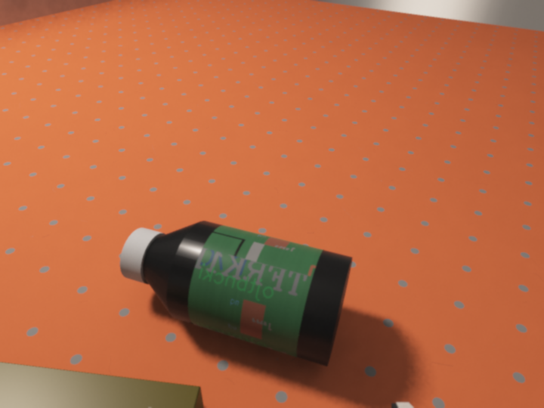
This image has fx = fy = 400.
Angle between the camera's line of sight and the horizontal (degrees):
37
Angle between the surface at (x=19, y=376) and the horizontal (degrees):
0
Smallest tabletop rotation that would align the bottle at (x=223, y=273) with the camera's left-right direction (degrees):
19
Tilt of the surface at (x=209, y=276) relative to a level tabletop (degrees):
42
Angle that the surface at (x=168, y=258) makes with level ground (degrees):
46
